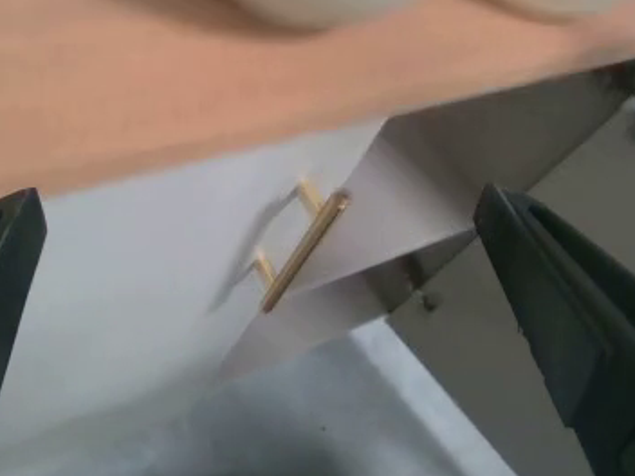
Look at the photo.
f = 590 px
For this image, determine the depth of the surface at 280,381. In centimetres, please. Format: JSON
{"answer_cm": 98.6}
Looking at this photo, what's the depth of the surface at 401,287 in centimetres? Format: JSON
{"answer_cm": 95.3}
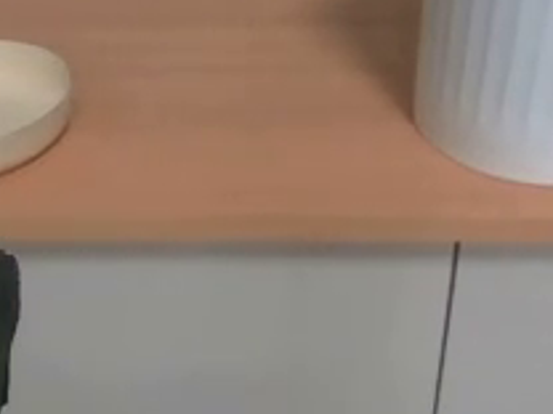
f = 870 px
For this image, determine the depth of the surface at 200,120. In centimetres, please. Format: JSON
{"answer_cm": 50.4}
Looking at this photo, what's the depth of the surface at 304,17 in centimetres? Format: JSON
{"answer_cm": 61.2}
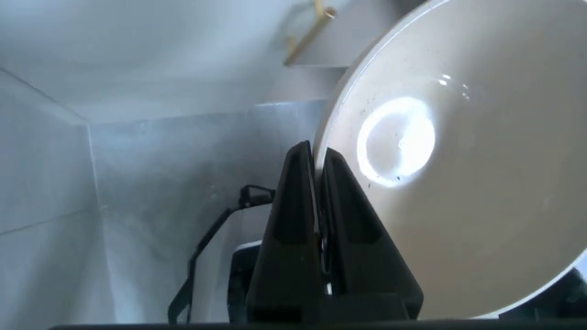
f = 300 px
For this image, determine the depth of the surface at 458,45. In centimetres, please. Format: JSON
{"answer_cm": 13.3}
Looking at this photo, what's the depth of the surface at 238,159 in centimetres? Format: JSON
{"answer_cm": 92.4}
